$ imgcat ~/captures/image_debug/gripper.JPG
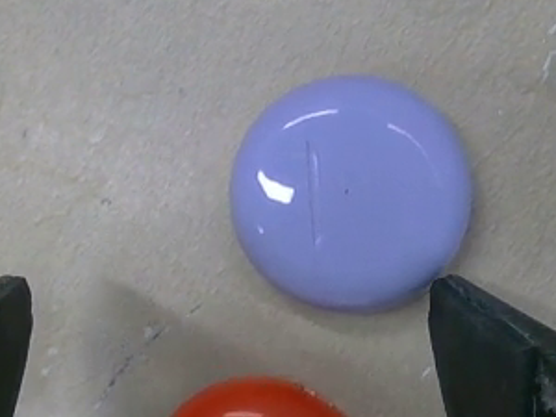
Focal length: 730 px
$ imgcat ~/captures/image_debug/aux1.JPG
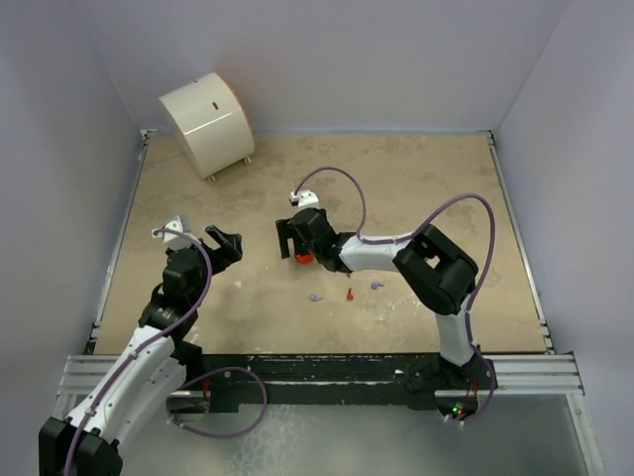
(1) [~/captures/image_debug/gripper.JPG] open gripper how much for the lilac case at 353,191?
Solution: ~50 millimetres
